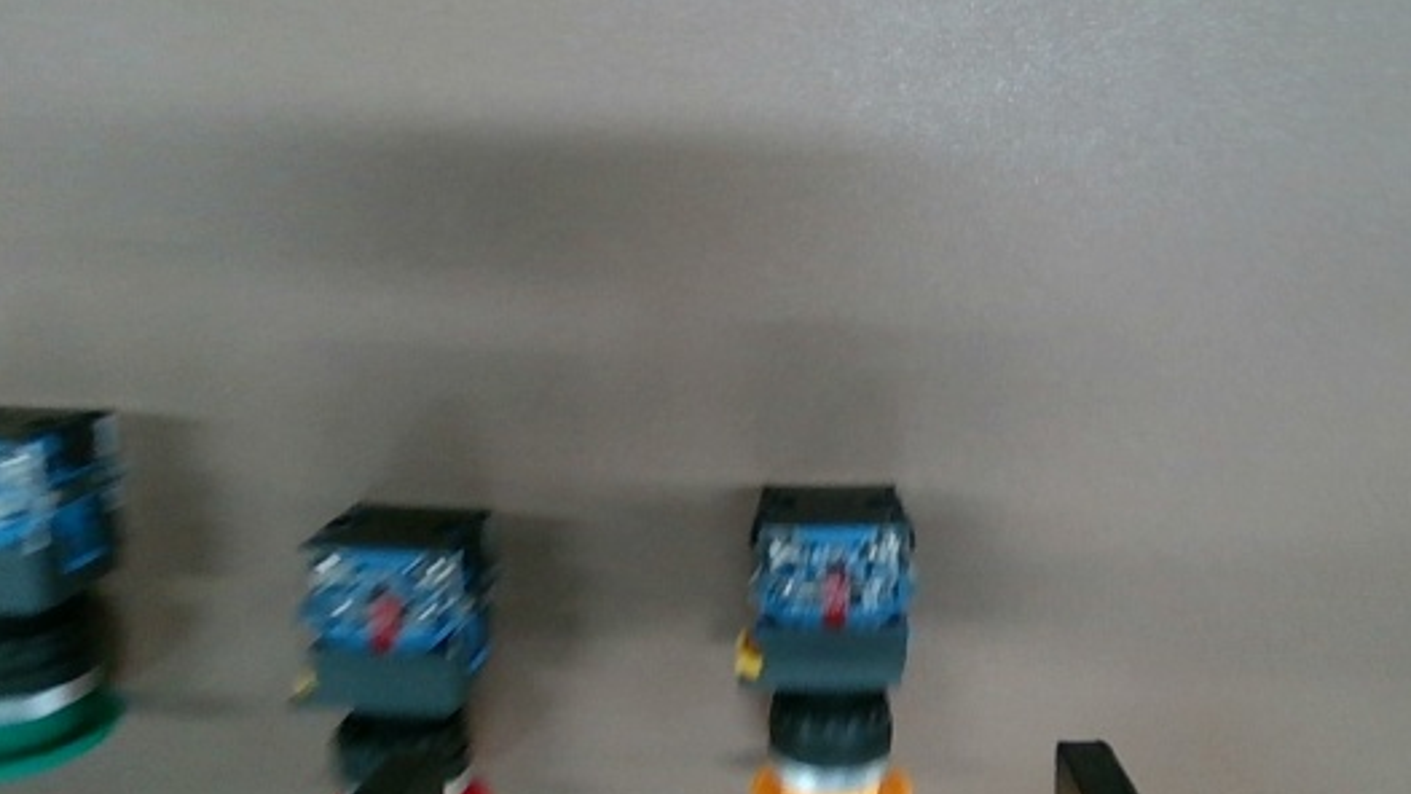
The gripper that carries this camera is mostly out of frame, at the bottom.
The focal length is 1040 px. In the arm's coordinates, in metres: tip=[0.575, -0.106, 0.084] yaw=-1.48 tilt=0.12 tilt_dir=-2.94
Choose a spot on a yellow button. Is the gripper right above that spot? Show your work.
Yellow button: pixel (835, 663)
Going straight down, the gripper lands at: (762, 582)
Offset right in the image: about 0.016 m
Offset up in the image: about -0.019 m
Image right, in the arm's axes = (cos(yaw), sin(yaw)) = (cos(-1.48), sin(-1.48)) = (0.091, -0.996)
Image up, in the arm's axes = (-sin(yaw), cos(yaw)) = (0.996, 0.091)
Move = offset right * image right + offset up * image up = 0.016 * (0.091, -0.996) + (-0.019) * (0.996, 0.091) = (-0.017, -0.018) m
New position = tip + move = (0.575, -0.106) + (-0.017, -0.018) = (0.558, -0.124) m
Length of the move = sqrt((-0.017)^2 + (-0.018)^2) = 0.025 m
Lined up (within 0.02 m)? 0.025 >= 0.02, so no
